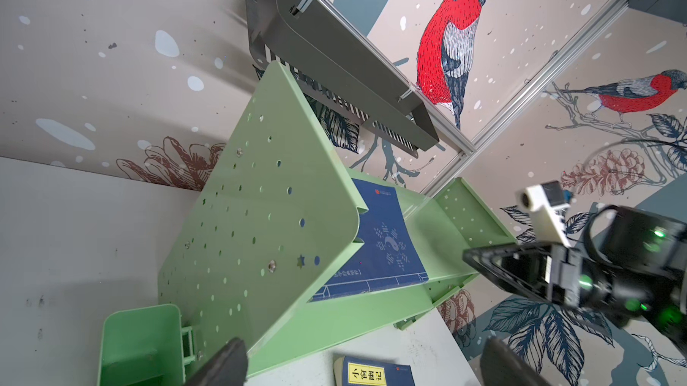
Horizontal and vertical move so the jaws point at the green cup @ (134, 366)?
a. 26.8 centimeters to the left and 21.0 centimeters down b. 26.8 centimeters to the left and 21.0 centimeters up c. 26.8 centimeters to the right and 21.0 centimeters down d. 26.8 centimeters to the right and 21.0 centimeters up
a

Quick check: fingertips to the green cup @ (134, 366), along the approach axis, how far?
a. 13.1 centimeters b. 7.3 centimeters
a

